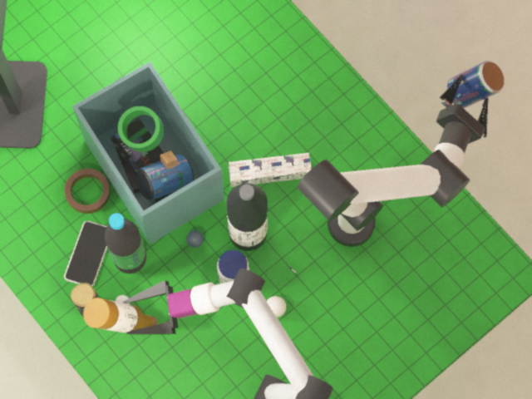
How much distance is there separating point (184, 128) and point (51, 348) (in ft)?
3.392

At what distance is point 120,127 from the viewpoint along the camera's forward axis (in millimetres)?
2906

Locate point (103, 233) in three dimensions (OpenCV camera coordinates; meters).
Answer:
(-0.373, 0.079, 3.017)

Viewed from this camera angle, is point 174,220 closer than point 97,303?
No

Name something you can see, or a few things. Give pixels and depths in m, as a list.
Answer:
- box [269, 169]: 3.032 m
- ball [194, 238]: 2.983 m

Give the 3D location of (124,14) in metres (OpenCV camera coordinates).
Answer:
(-0.345, -0.450, 3.193)

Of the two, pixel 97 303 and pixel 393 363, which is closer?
pixel 97 303

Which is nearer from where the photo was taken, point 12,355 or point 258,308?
point 258,308

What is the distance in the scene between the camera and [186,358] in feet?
9.645

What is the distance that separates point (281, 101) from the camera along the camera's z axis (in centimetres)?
312.7

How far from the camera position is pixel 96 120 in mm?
3007

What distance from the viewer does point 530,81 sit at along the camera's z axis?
393.9 centimetres

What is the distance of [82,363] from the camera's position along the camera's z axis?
2.935 m

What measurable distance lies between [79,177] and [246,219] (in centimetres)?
48.2

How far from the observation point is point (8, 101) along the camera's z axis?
9.937 ft

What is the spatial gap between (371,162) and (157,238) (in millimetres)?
533

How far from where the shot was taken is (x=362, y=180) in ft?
8.428

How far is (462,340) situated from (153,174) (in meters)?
0.787
